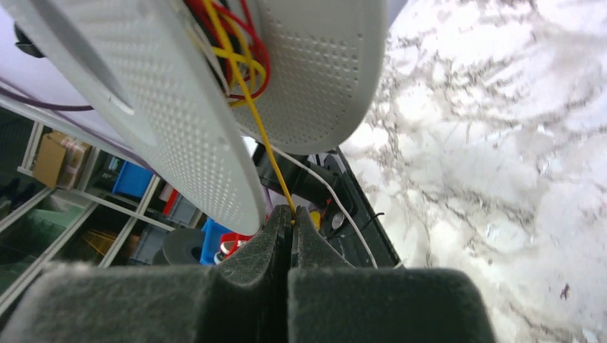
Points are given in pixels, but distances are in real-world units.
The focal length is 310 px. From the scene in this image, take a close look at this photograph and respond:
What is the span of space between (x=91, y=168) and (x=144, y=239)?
25.92 inches

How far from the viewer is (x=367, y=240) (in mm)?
397

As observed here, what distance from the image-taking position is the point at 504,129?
0.942 ft

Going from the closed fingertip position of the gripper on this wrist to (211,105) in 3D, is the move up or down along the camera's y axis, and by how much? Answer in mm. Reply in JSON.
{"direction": "up", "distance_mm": 37}

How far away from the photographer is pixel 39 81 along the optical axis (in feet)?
2.138

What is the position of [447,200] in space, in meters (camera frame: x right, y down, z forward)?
(0.143, 0.027, 0.310)

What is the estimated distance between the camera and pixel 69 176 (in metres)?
2.140

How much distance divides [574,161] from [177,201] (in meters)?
2.441

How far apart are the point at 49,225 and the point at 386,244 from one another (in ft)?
8.741

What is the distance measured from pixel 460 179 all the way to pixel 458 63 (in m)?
0.175

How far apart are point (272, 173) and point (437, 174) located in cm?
22.9

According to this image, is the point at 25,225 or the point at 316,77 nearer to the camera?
the point at 316,77

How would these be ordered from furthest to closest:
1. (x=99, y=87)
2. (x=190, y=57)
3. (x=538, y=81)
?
1. (x=538, y=81)
2. (x=99, y=87)
3. (x=190, y=57)

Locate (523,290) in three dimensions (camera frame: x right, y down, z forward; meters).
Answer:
(0.152, 0.082, 0.214)

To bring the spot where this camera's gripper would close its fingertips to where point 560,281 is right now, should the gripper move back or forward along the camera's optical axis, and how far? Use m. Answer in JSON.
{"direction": "forward", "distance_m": 0.048}

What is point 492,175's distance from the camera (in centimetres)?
27.8

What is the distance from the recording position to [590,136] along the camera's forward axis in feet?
0.722

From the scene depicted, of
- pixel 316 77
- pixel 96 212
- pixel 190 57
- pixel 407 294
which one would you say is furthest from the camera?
pixel 96 212

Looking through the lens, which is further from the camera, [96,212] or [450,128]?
[96,212]

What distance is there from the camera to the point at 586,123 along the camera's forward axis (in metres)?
0.226

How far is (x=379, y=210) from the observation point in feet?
1.328

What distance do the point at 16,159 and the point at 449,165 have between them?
2924mm

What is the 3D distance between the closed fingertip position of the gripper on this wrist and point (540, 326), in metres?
0.181

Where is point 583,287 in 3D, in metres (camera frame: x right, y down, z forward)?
(0.169, 0.070, 0.187)

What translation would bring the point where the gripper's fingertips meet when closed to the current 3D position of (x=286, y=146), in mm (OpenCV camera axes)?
(-7, -37, 58)

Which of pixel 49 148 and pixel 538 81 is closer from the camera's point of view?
pixel 538 81

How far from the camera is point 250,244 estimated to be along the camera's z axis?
96 mm
